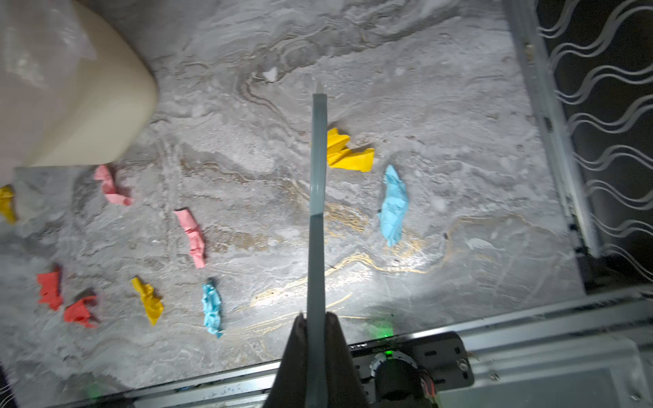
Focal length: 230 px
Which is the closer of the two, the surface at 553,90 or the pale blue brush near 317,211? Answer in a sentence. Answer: In this photo, of the surface at 553,90 and the pale blue brush near 317,211, the one closer to the camera is the pale blue brush near 317,211.
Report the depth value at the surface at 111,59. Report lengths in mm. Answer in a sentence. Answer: Seen from the camera, the surface at 111,59 lies at a depth of 286mm.
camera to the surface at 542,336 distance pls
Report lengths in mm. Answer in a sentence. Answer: In camera coordinates, the surface at 542,336 has a depth of 298mm.
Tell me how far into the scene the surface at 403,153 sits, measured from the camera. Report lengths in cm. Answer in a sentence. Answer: The surface at 403,153 is at a depth of 30.9cm.
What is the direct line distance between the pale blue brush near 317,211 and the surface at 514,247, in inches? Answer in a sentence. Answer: The straight-line distance between the pale blue brush near 317,211 and the surface at 514,247 is 12.6in.
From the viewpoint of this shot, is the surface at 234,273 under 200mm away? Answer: no
